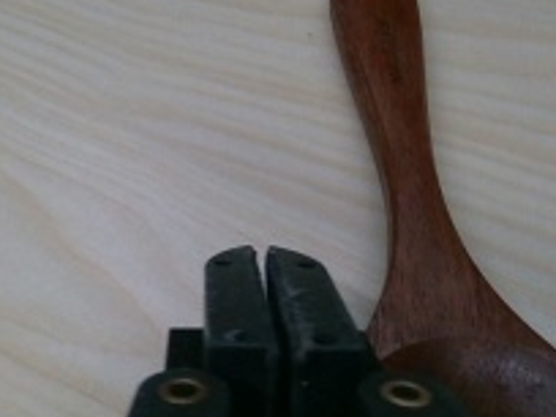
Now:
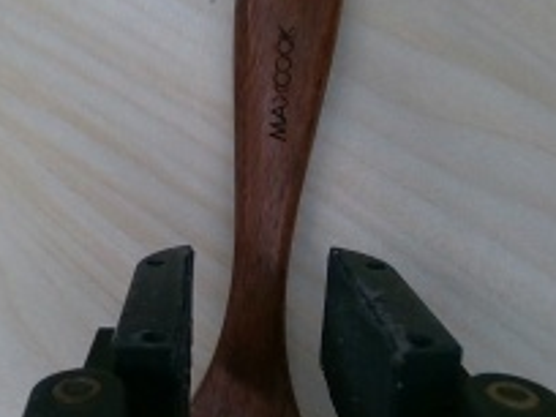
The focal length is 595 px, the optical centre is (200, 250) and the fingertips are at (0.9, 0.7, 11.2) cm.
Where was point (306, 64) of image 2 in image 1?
[405, 43]
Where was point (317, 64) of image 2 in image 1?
[413, 42]
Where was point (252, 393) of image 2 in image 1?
[441, 274]
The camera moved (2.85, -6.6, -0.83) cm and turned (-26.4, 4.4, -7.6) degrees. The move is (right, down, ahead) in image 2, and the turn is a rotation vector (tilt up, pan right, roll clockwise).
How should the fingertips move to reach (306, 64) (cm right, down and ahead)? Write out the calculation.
Match in image 1: (405, 43)
Lens distortion: small
Without the rotation = (405, 43) rotated by (26.4, -4.4, 7.6) degrees = (466, -301)
Shift in y = -301 - 64 = -365 px
Pixels from centre = -301 - 250 = -551 px
Depth = (focal length × move down - pixels from centre × move ahead) / shift = (595 × (-6.6) - (-551) × (-0.83)) / (-365) = (-3927 - 457.33) / (-365) = -4384.33 / (-365) = 12.0 cm
Right of the camera = (x - centre x) × depth / focal length = (306 - 200) × 12.0 / 595 = 2.1 cm
Down from the camera = (y - centre y) × depth / focal length = (64 - 250) × 12.0 / 595 = -3.8 cm
Offset = (right, down, depth) - fingertips = (2.1, -3.8, 12.0) - (0.9, 0.7, 11.2) = (1.2, -4.5, 0.8) cm
Between the fingers? no
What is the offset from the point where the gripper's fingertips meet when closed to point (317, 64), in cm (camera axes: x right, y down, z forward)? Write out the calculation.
Match in image 1: (413, 42)
Lens distortion: small
Without the rotation = (413, 42) rotated by (26.4, -4.4, 7.6) degrees = (476, -300)
Shift in y = -300 - 64 = -364 px
Pixels from centre = -300 - 250 = -550 px
Depth = (focal length × move down - pixels from centre × move ahead) / shift = (595 × (-6.6) - (-550) × (-0.83)) / (-364) = (-3927 - 456.5) / (-364) = -4383.5 / (-364) = 12.0 cm
Right of the camera = (x - centre x) × depth / focal length = (317 - 200) × 12.0 / 595 = 2.4 cm
Down from the camera = (y - centre y) × depth / focal length = (64 - 250) × 12.0 / 595 = -3.8 cm
Offset = (right, down, depth) - fingertips = (2.4, -3.8, 12.0) - (0.9, 0.7, 11.2) = (1.5, -4.5, 0.8) cm
Between the fingers? no
